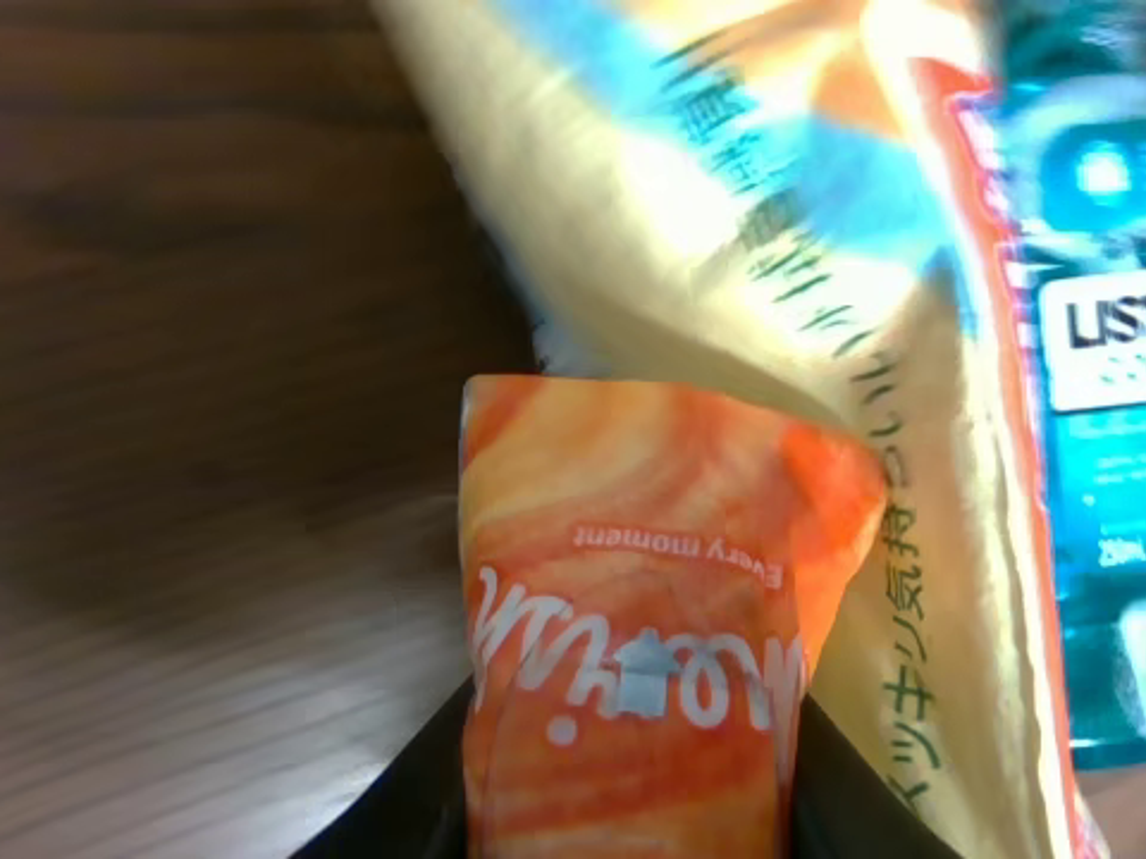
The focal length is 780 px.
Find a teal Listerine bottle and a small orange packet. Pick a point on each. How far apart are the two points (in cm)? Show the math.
Teal Listerine bottle: pixel (1128, 153), depth ≈ 14.0 cm
Small orange packet: pixel (672, 511), depth ≈ 7.7 cm
Offset across the image ≈ 10.6 cm
Depth offset = 14.0 - 7.7 = 6.3 cm
Total distance = √(offset across the image² + depth offset²) = √(10.6² + 6.3²) = 12.3 cm
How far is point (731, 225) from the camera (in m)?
0.11
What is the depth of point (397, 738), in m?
0.14
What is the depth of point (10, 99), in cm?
11.6
